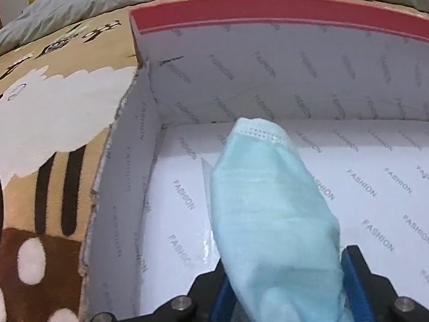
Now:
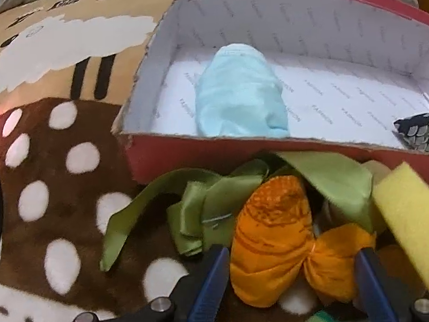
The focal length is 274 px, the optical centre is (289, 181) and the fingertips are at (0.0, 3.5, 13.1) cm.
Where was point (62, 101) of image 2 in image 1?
[27, 236]
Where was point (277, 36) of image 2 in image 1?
[301, 97]
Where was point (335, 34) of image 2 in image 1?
[382, 87]
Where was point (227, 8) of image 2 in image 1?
[221, 67]
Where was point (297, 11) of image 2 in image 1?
[327, 61]
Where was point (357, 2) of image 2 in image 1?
[414, 39]
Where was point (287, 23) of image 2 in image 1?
[314, 79]
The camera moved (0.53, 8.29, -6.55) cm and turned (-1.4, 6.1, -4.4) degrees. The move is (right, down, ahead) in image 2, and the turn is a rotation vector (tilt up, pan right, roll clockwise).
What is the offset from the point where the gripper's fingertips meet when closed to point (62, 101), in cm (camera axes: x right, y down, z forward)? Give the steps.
Same point in image 1: (27, 236)
Lens distortion: too large to triangulate
Depth by eye ≈ 15.7 cm
Right of the camera ≈ -18.4 cm
Down from the camera ≈ -6.4 cm
Offset = (right, down, depth) − fingertips = (-18.4, -6.4, 15.7) − (0.0, 3.5, 13.1) = (-18.4, -9.9, 2.6) cm
Between the fingers? no
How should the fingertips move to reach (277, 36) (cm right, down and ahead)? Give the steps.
Same point in image 1: (301, 97)
Lens distortion: too large to triangulate
Depth by eye ≈ 24.3 cm
Right of the camera ≈ -1.2 cm
Down from the camera ≈ -14.3 cm
Offset = (right, down, depth) − fingertips = (-1.2, -14.3, 24.3) − (0.0, 3.5, 13.1) = (-1.2, -17.8, 11.2) cm
Between the fingers? no
